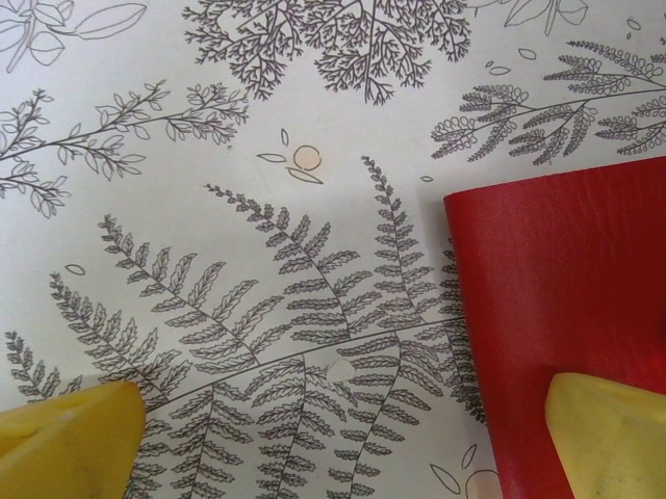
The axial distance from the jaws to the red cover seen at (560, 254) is 1.9 cm.
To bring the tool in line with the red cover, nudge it right.
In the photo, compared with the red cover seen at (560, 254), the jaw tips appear lower.
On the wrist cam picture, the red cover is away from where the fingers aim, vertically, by 2.8 cm up.
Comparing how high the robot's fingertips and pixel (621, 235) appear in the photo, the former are lower.
